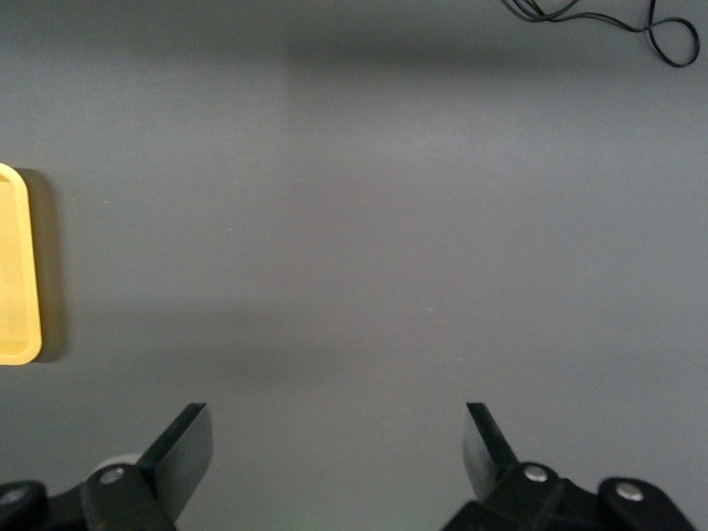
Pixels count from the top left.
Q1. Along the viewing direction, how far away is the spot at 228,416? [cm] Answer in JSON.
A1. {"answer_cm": 62.1}

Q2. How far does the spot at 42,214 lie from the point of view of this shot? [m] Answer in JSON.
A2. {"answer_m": 0.565}

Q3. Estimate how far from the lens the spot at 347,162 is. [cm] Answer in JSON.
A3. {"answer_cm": 55.9}

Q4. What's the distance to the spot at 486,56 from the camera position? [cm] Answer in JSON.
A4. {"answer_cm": 53.8}

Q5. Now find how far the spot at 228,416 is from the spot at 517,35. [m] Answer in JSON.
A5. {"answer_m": 0.646}

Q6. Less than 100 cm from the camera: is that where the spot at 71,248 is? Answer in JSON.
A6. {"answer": true}

